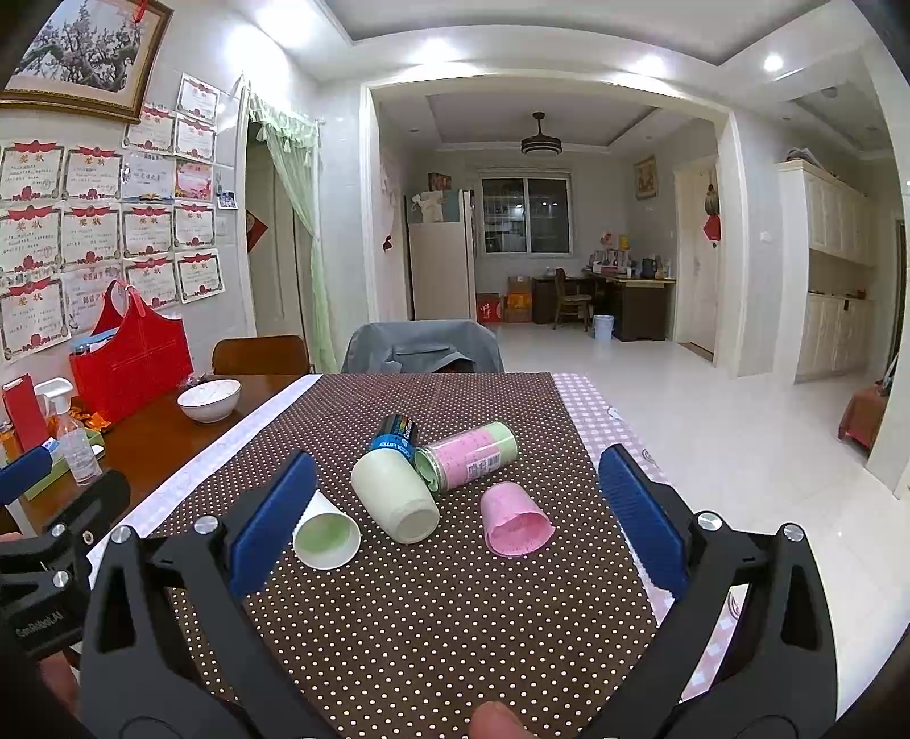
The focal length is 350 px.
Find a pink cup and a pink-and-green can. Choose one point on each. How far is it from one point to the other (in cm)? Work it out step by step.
Pink cup: pixel (515, 520), depth: about 32.5 cm
Pink-and-green can: pixel (470, 455), depth: about 43.4 cm
Offset in the image plane: about 5.9 cm
Depth offset = 43.4 - 32.5 = 10.9 cm
Distance = sqrt(offset in the image plane^2 + depth offset^2) = sqrt(5.9^2 + 10.9^2) = 12.4 cm
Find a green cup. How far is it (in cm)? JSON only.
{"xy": [394, 495], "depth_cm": 34.4}
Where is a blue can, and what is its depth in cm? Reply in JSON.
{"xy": [394, 436], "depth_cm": 46.9}
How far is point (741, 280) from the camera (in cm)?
224.9
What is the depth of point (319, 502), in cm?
33.2
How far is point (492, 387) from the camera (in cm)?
79.6
